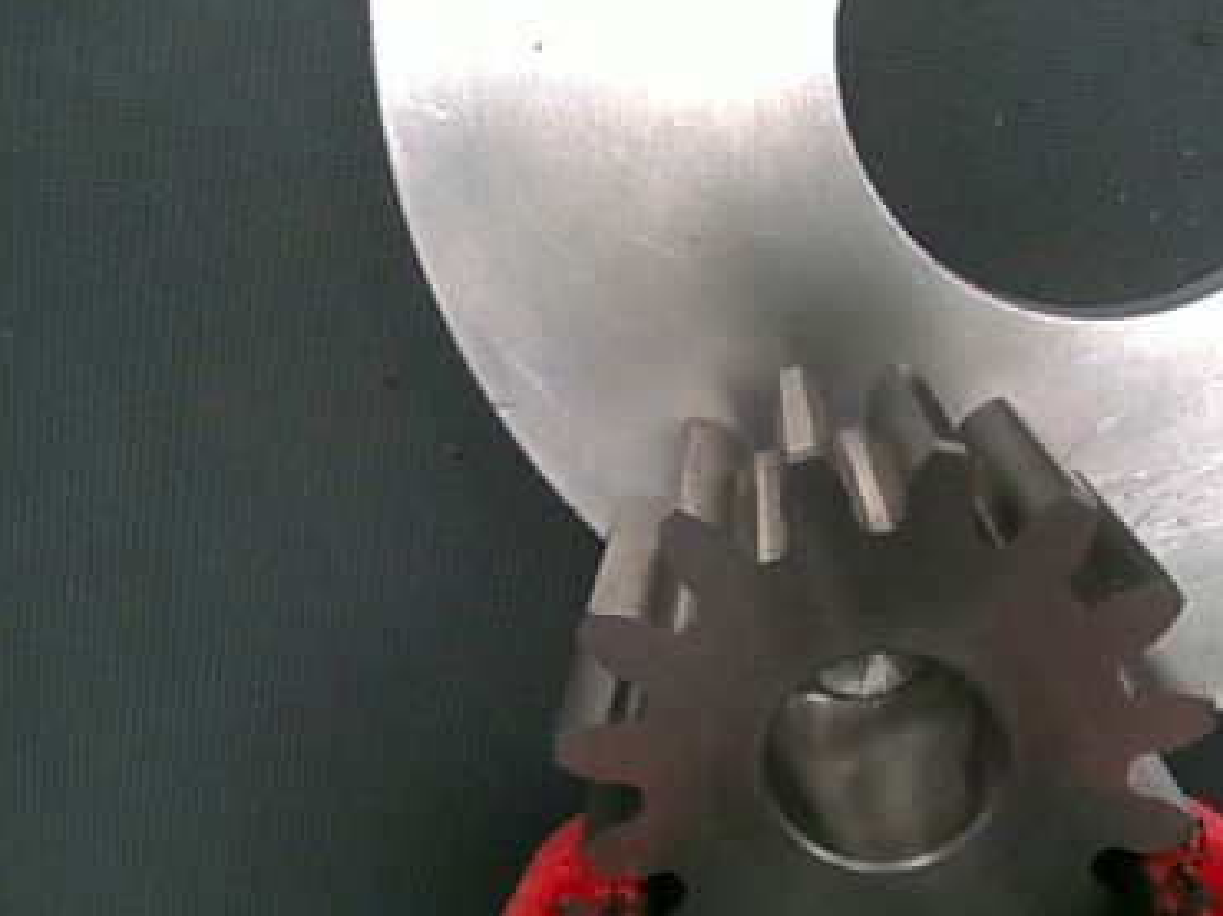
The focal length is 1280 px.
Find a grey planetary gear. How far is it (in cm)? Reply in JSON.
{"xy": [861, 712], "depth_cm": 9.4}
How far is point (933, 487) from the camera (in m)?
0.074
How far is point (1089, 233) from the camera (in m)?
0.123
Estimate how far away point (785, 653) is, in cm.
7.8
